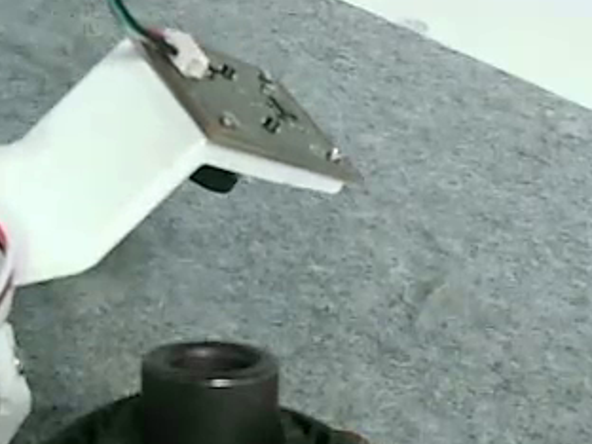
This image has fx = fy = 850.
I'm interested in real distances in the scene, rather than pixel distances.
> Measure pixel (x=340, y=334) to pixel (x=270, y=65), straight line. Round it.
Best guess: 7 inches.
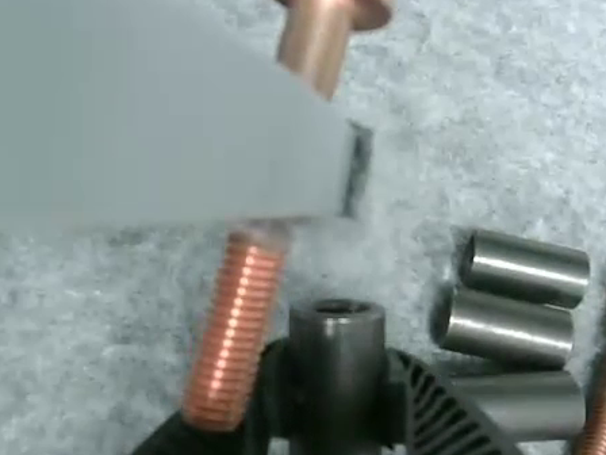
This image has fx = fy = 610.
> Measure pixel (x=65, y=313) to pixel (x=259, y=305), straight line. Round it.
Best guess: 4 inches.
